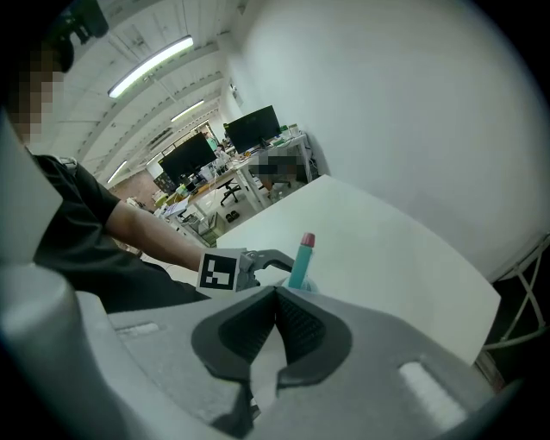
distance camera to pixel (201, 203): 123.9 in
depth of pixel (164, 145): 154.2 in
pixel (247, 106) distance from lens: 77.8 in
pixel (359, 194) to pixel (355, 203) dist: 2.2 in
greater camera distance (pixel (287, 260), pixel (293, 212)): pixel (293, 212)
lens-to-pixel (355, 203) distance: 16.9 in
